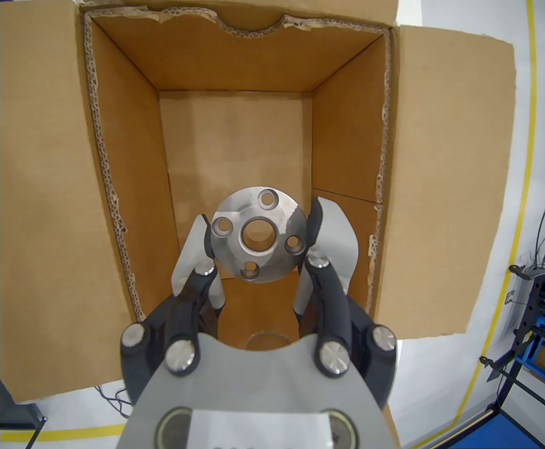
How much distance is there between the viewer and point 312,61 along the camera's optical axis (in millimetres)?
204

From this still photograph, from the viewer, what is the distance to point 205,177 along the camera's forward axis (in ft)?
0.977

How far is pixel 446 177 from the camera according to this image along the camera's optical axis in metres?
0.174

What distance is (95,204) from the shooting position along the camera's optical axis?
0.139 meters

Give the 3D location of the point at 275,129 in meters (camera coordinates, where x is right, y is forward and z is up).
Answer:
(0.013, 0.302, 0.128)

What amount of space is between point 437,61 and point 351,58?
7.9 cm

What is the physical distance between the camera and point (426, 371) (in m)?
1.537

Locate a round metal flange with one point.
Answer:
(259, 239)

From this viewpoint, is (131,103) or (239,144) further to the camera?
(239,144)

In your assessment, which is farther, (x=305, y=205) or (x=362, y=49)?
(x=305, y=205)

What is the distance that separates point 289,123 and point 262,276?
0.849 ft

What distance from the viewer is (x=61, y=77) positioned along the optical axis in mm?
117

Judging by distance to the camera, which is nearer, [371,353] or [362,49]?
[371,353]

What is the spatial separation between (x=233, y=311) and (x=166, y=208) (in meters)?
0.162

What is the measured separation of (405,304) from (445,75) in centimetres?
21.9

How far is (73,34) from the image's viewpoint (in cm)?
11.4

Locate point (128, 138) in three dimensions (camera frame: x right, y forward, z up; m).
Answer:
(-0.123, 0.176, 0.068)

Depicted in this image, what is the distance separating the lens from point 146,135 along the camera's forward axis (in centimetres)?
21.5
